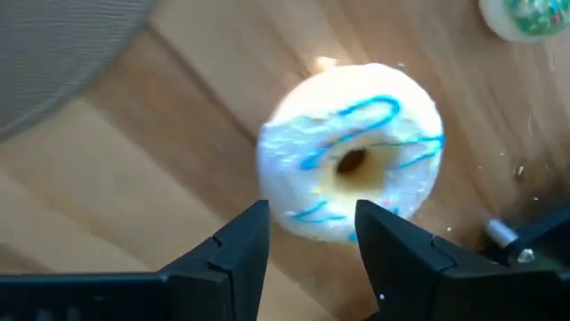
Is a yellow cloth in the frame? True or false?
false
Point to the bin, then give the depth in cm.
not visible
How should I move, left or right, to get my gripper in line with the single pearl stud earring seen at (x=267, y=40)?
single pearl stud earring not visible
Find a green mini donut and give the pixel.
(x=526, y=18)
